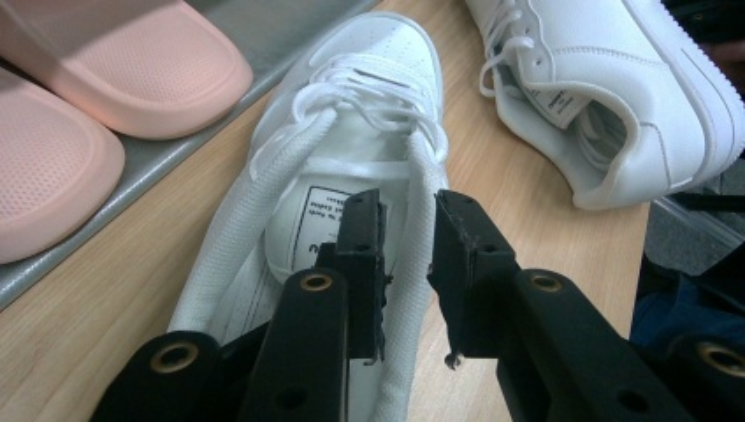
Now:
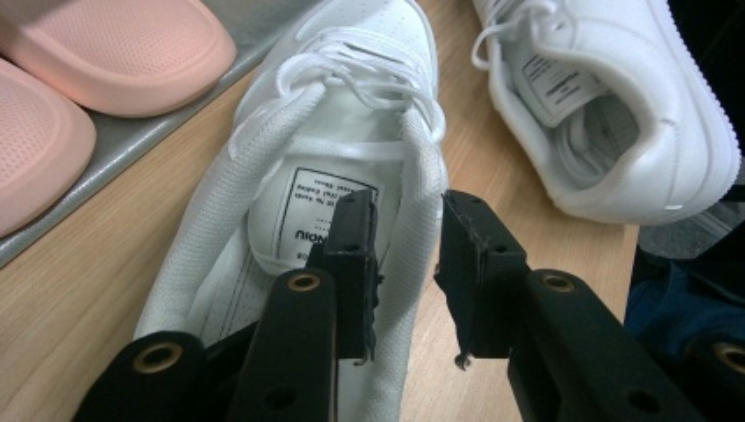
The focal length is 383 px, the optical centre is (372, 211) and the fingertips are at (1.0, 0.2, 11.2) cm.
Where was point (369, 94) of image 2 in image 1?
[377, 116]
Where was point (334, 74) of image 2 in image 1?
[345, 100]
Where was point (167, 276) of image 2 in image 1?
[194, 287]
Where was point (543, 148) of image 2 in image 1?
[559, 146]
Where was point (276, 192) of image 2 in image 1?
[291, 209]
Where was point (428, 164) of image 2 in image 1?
[432, 183]
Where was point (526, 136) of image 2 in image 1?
[537, 140]
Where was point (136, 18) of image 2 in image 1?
[162, 48]
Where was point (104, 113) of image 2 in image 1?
[132, 136]
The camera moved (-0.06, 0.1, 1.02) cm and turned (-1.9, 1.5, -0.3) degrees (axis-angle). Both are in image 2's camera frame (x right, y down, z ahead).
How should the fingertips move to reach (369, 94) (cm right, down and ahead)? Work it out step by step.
Same point in image 1: (377, 116)
Lens distortion: small
Without the rotation = (377, 116) rotated by (1.9, -1.5, 0.3) degrees = (368, 102)
Shift in y = 102 - 94 = 8 px, too small to triangulate
Estimated depth ≈ 16.0 cm
Right of the camera = (x - centre x) · depth / focal length = (369 - 372) · 16.0 / 383 = -0.1 cm
Down from the camera = (y - centre y) · depth / focal length = (94 - 211) · 16.0 / 383 = -4.9 cm
Offset = (right, down, depth) - fingertips = (-0.1, -4.9, 16.0) - (1.0, 0.2, 11.2) = (-1.1, -5.1, 4.8) cm
If I closed now, would that point be between the fingertips? no
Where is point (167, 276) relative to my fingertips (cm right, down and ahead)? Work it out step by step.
Same point in image 1: (194, 287)
Lens distortion: small
Without the rotation = (194, 287) rotated by (1.9, -1.5, 0.3) degrees = (182, 274)
Shift in x = 182 - 167 = 15 px
Pixels from centre = 182 - 372 = -190 px
Depth = (focal length · move right - pixels from centre · move ahead) / shift = (383 · (-0.06) - (-190) · 1.02) / 15 = (-22.98 - (-193.8)) / 15 = 170.82 / 15 = 11.4 cm
Right of the camera = (x - centre x) · depth / focal length = (167 - 372) · 11.4 / 383 = -6.1 cm
Down from the camera = (y - centre y) · depth / focal length = (276 - 211) · 11.4 / 383 = 1.9 cm
Offset = (right, down, depth) - fingertips = (-6.1, 1.9, 11.4) - (1.0, 0.2, 11.2) = (-7.1, 1.7, 0.2) cm
If I closed now, would that point be between the fingertips? no
